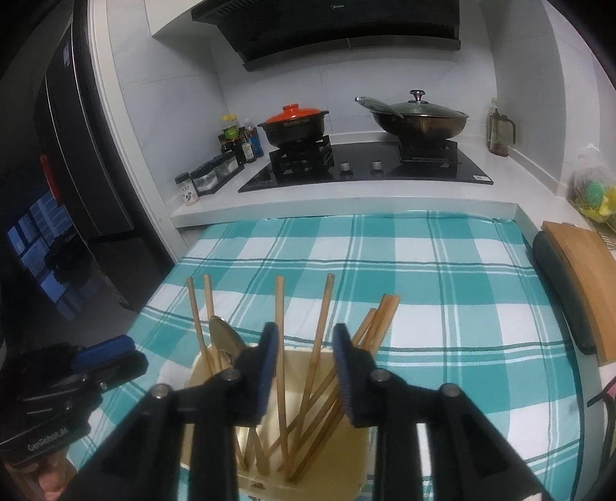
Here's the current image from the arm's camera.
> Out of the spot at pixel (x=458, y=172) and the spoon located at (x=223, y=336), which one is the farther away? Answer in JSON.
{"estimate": "spot at pixel (x=458, y=172)"}
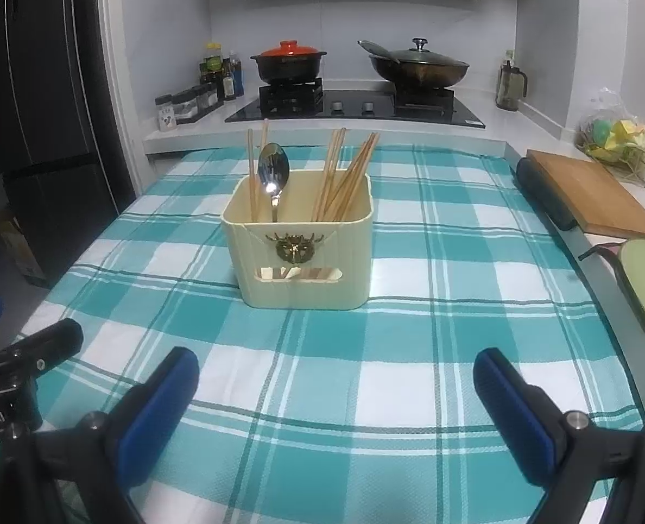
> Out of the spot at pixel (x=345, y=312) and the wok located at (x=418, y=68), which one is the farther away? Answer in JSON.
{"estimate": "wok located at (x=418, y=68)"}
